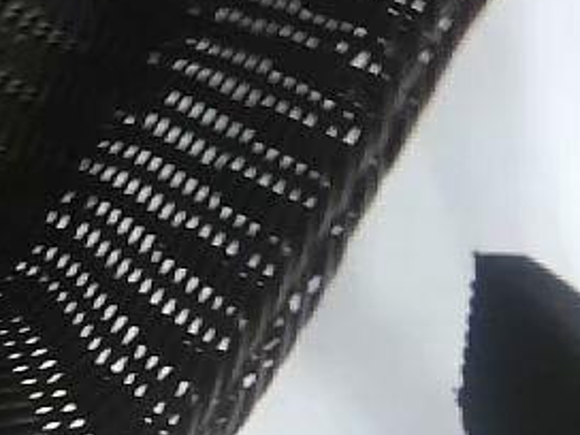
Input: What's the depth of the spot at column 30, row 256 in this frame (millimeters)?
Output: The spot at column 30, row 256 sits about 357mm away.
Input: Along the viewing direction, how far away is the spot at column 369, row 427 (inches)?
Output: Somewhere near 18.0in.
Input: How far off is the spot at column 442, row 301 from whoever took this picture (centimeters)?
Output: 45.7cm.
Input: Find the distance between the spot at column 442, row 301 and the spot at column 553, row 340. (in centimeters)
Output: Around 34.5cm.
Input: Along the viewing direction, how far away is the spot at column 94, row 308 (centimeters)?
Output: About 33.3cm from the camera.
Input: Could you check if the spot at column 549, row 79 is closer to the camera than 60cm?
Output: yes
